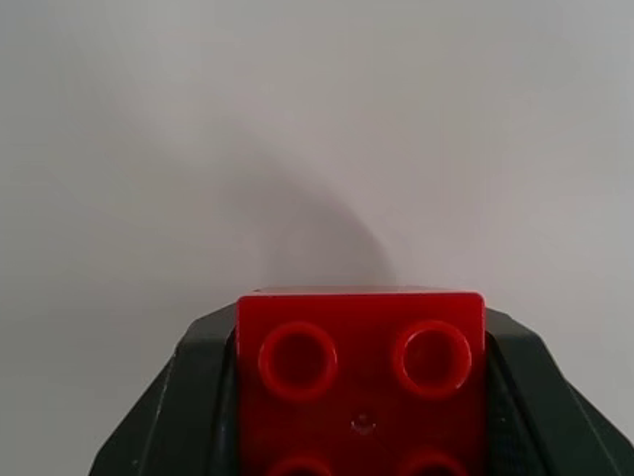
- For this image, determine the depth of the spot at pixel x=482, y=401. No need to be exact. Answer in a sentence.
- From the lens, the spot at pixel x=482, y=401 is about 7cm away.
- Say the depth of the spot at pixel x=353, y=318. No need to be exact. Answer in a sentence.
- The camera sees the spot at pixel x=353, y=318 at a depth of 7cm.
- How much distance lies between the spot at pixel x=472, y=457 and the spot at pixel x=353, y=318, point to point? No need to be exact. Answer in a sentence.
- The segment joining the spot at pixel x=472, y=457 and the spot at pixel x=353, y=318 has a length of 2cm.
- I'd like the distance from the camera to the spot at pixel x=472, y=457. No need to be exact. Answer in a sentence.
- The camera depth at the spot at pixel x=472, y=457 is 7cm.
- What's the camera depth reading for the spot at pixel x=315, y=433? No need to be exact. Answer in a sentence.
- From the viewpoint of this photo, the spot at pixel x=315, y=433 is 7cm away.
- What's the distance to the spot at pixel x=385, y=454 from the camera position? No need to be exact. Answer in a sentence.
- The depth of the spot at pixel x=385, y=454 is 7cm.
